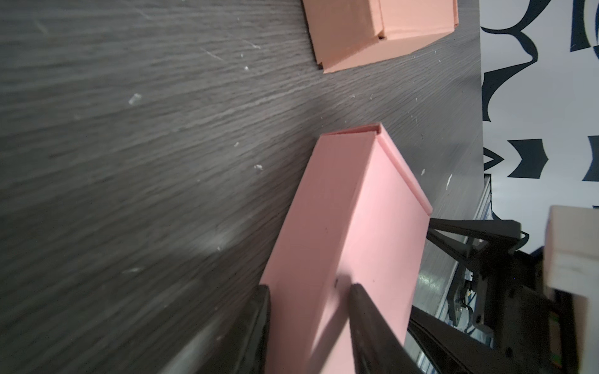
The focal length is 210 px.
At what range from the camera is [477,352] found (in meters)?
0.130

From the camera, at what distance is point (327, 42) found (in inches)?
4.50

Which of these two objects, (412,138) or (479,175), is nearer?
(412,138)

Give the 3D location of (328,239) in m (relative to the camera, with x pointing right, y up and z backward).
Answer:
(0.013, -0.022, -0.096)

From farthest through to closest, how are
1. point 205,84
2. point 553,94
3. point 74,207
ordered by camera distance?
point 553,94 → point 205,84 → point 74,207

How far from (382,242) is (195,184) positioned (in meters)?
0.096

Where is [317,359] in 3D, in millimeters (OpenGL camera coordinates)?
(7, -62, -84)

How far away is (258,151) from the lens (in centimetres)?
10.8

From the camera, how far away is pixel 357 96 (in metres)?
0.158

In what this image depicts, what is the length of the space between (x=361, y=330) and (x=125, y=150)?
0.331ft

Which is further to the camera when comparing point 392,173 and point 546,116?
point 546,116

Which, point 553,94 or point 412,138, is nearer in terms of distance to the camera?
point 412,138

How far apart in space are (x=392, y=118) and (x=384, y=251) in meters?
0.130

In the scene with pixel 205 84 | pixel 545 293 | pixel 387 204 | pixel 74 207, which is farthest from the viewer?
pixel 545 293

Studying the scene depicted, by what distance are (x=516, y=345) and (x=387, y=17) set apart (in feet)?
0.643

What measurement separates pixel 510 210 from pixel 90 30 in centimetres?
83.5

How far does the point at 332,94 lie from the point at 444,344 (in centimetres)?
17.2

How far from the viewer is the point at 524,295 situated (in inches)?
5.52

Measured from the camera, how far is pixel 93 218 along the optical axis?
72mm

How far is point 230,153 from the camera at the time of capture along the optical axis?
0.099m

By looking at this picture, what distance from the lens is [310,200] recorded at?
0.112m

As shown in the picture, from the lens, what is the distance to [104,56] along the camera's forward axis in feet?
0.229

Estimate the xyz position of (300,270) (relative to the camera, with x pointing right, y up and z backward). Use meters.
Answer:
(0.001, -0.035, -0.098)
